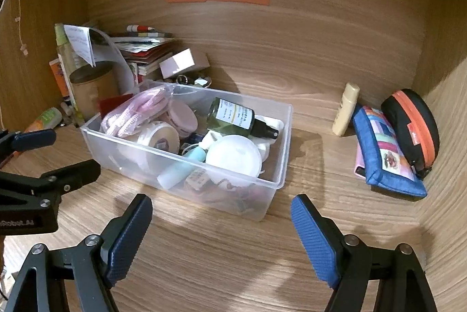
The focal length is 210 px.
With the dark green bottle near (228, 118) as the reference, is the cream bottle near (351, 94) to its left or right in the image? right
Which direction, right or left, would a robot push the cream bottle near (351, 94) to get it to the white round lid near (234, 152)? left
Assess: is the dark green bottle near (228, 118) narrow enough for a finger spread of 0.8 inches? no
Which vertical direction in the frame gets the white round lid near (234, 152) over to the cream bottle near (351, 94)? up
